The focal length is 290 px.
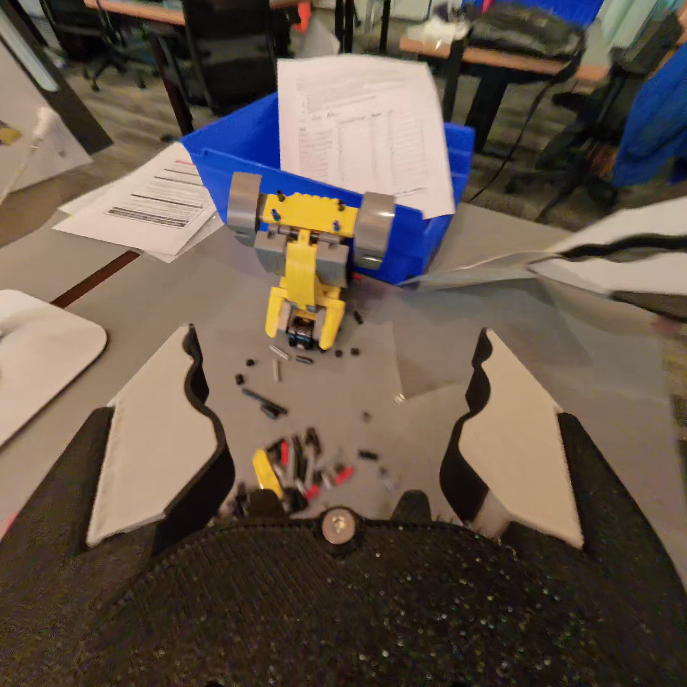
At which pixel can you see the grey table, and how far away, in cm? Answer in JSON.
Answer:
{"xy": [130, 297], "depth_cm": 31.8}

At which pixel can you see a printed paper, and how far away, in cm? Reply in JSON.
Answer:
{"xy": [356, 122], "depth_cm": 39.2}

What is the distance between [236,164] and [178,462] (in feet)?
1.078

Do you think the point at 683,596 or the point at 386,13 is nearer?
the point at 683,596

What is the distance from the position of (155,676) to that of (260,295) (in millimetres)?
315

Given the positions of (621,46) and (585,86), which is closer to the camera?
(585,86)

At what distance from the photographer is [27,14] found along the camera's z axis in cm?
296.3

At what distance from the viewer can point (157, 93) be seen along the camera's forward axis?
268.3cm

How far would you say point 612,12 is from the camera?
385.1 cm

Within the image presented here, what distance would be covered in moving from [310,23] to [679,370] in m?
3.281

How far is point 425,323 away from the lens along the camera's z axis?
0.313m

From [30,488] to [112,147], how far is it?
2.759 metres

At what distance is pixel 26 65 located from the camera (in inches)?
6.93

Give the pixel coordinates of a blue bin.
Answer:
(238,149)

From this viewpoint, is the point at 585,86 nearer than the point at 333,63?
No

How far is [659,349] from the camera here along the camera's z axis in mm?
302

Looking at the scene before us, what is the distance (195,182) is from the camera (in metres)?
0.458

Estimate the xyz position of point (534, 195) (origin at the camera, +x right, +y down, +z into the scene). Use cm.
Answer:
(124.2, -95.8, 187.1)

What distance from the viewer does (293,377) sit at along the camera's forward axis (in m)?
0.270

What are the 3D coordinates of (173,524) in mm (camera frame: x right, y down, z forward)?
(-34, 36, 57)
